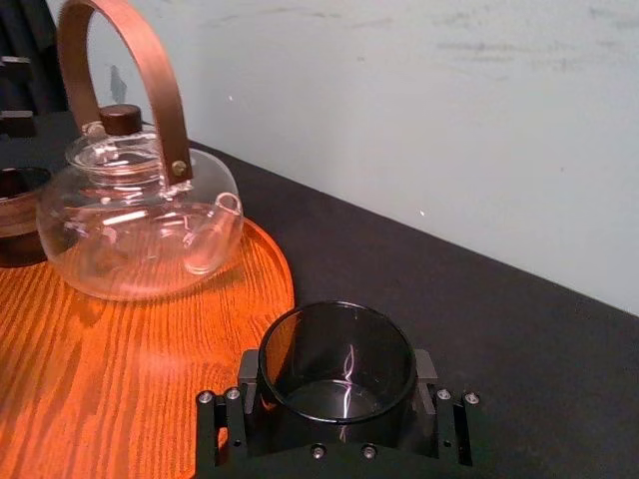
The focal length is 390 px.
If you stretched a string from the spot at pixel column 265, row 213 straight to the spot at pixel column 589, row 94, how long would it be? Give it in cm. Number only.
29.1
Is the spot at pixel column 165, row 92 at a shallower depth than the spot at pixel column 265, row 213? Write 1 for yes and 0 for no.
1
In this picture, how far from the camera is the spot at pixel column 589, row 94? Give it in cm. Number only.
26.2
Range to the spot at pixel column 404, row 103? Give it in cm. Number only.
35.4
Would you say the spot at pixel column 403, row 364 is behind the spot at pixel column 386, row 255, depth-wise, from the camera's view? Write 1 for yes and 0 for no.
0
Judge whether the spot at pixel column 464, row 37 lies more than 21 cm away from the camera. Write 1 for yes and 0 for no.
1
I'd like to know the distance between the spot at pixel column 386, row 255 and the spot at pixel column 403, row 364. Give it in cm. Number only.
17.6
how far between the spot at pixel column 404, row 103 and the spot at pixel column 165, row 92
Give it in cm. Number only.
21.3
